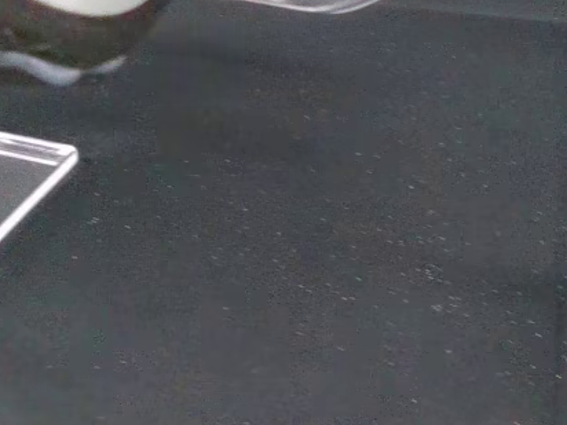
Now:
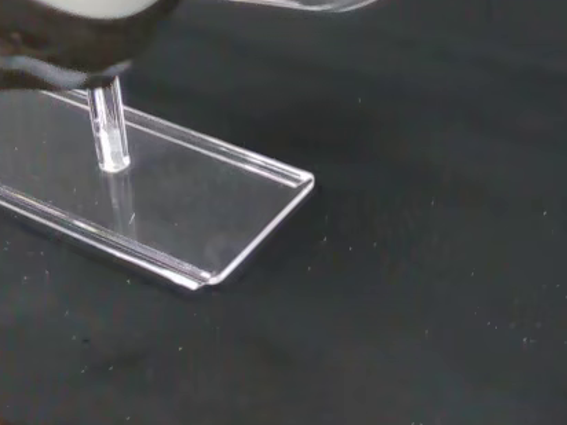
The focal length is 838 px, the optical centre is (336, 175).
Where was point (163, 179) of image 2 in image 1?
out of view
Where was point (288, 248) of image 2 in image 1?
[44, 237]
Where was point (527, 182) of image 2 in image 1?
[337, 124]
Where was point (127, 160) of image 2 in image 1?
out of view
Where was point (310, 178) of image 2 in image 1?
[73, 151]
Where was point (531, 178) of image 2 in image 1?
[341, 119]
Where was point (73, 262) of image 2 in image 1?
out of view
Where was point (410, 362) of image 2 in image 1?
[204, 350]
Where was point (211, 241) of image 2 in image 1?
out of view
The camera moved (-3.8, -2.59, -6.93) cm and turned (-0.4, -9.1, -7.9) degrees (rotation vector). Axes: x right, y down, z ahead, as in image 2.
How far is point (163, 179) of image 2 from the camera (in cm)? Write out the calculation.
Same point in image 1: out of view, so can't triangulate
Estimated depth ~ 44.3 cm
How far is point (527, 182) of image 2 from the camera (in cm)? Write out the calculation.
Same point in image 1: (337, 124)
Lens distortion: small
With the camera's turn undone = (337, 124) rotated by (0.4, 9.1, 7.9) degrees = (478, 127)
Shift in y = 127 - 182 = -55 px
Pixels from centre = 127 - 175 = -48 px
Depth = (focal length * move down - pixels from centre * move ahead) / shift = (838 * (-2.59) - (-48) * (-6.93)) / (-55) = (-2170.42 - 332.64) / (-55) = -2503.06 / (-55) = 45.5 cm
